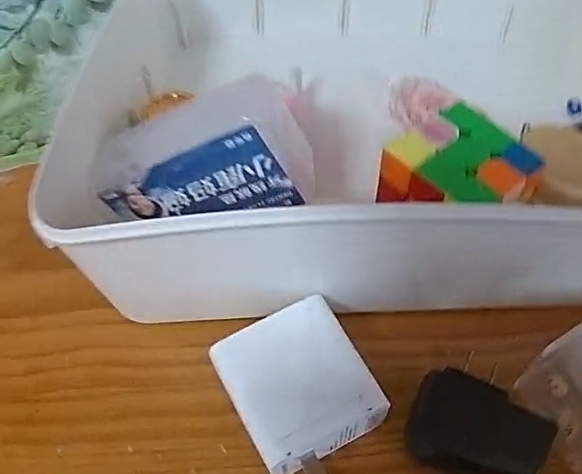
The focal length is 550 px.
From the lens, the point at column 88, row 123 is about 0.24 m away.
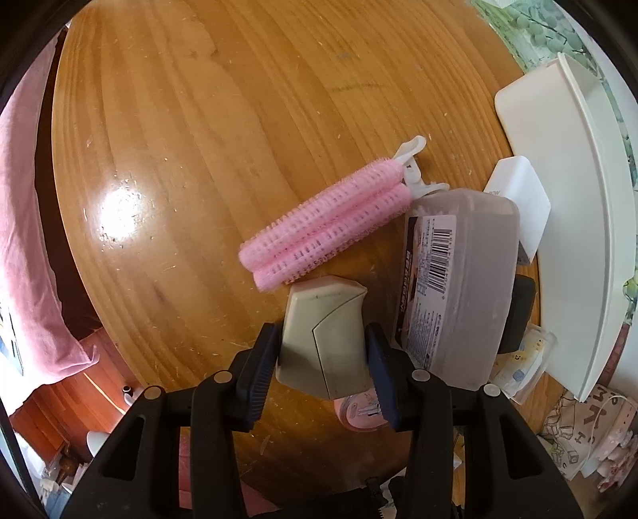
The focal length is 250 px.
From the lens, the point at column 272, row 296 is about 0.12 m away.
